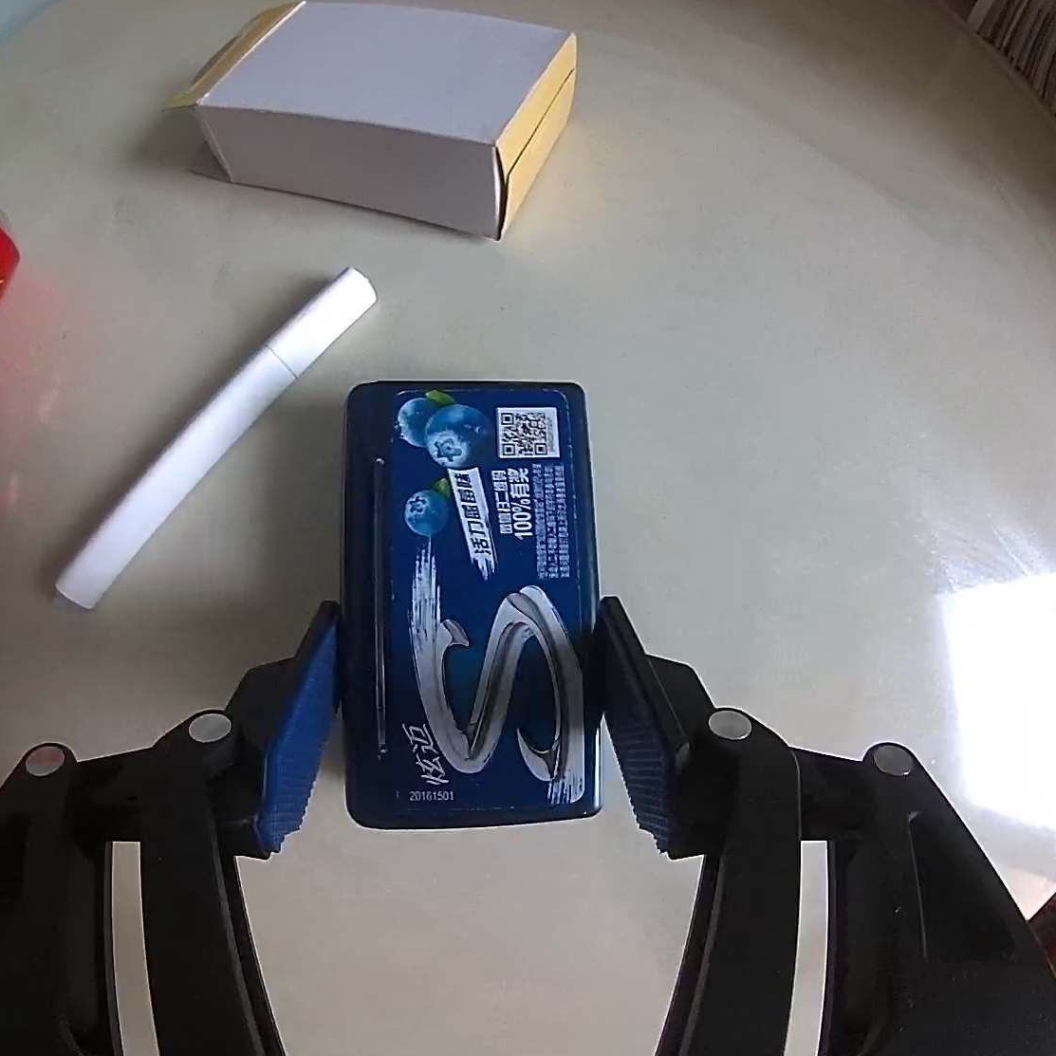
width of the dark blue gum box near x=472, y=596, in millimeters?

About 49mm, judging by the image.

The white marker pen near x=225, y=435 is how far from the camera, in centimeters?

Its depth is about 13.7cm.

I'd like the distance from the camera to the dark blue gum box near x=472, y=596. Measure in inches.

The dark blue gum box near x=472, y=596 sits about 4.2in away.

